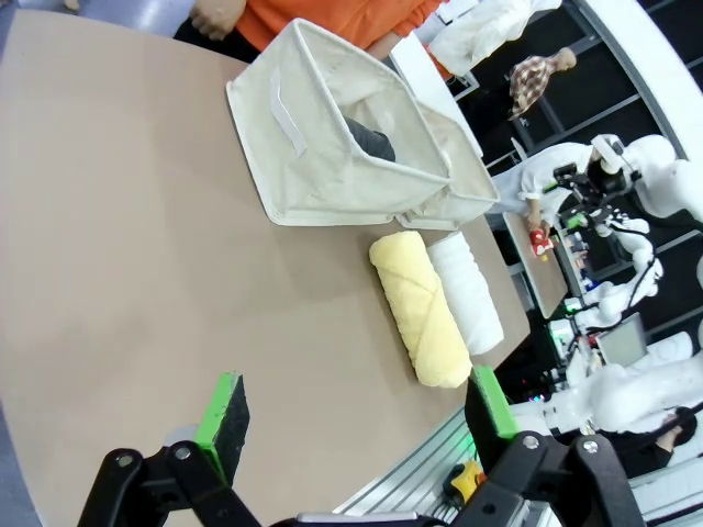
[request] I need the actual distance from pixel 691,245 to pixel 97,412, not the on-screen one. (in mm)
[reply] 5016 millimetres
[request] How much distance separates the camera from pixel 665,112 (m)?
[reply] 3.064 metres
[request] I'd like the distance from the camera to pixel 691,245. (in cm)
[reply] 326.5 centimetres
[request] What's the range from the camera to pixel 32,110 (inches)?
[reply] 10.1 inches
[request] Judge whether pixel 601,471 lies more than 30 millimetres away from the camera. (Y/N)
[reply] Y
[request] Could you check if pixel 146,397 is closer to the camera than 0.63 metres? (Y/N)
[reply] Y
